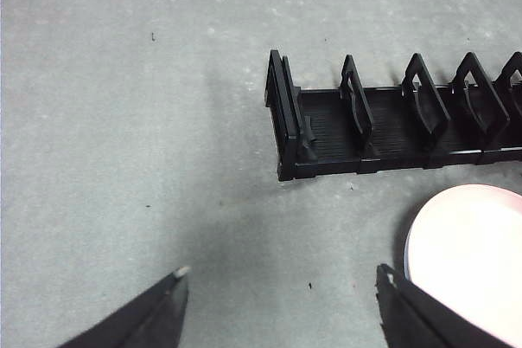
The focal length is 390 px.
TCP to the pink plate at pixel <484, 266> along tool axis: 24 cm
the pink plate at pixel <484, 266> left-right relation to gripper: right
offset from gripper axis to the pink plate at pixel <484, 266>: right by 20 cm, down by 15 cm
